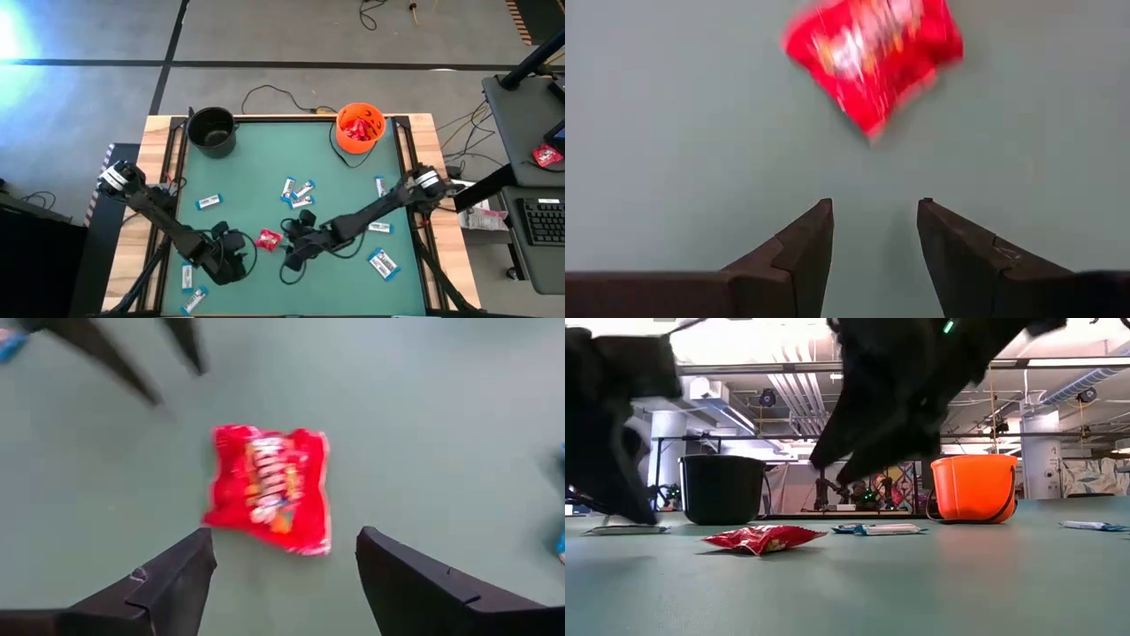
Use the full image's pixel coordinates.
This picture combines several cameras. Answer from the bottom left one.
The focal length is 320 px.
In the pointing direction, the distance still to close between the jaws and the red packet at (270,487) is 62 millimetres.
